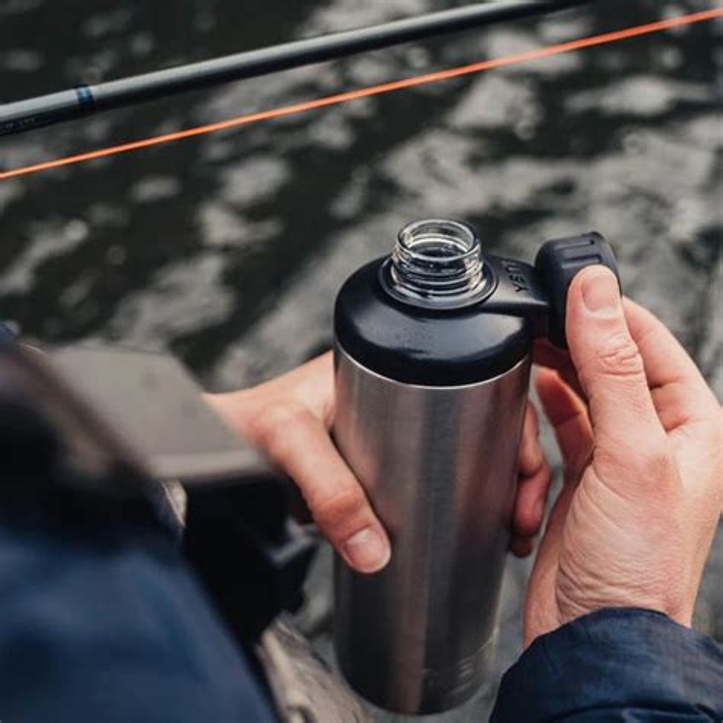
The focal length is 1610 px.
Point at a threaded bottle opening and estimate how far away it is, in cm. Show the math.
Position in the image: (437, 264)
Endpoints: (385, 267), (482, 263)
Size in the image = √((482 − 385)² + (267 − 263)²) = 97 px
Real size ≈ 3.7 cm
Distance = focal length × real size / size in the image = 1610 × 3.7 / 97 = 61.4 cm
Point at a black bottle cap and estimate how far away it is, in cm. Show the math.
Position in the image: (565, 270)
Endpoints: (549, 339), (586, 234)
Size in the image = √((586 − 549)² + (339 − 234)²) = 111 px
Real size ≈ 4.4 cm
Distance = focal length × real size / size in the image = 1610 × 4.4 / 111 = 63.8 cm
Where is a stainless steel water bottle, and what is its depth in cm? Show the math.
Position in the image: (440, 449)
Endpoints: (403, 710), (467, 229)
Size in the image = √((467 − 403)² + (710 − 229)²) = 485 px
Real size ≈ 19.4 cm
Distance = focal length × real size / size in the image = 1610 × 19.4 / 485 = 64.4 cm
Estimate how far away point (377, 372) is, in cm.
61.8
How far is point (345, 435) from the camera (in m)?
0.669
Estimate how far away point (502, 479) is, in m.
0.675
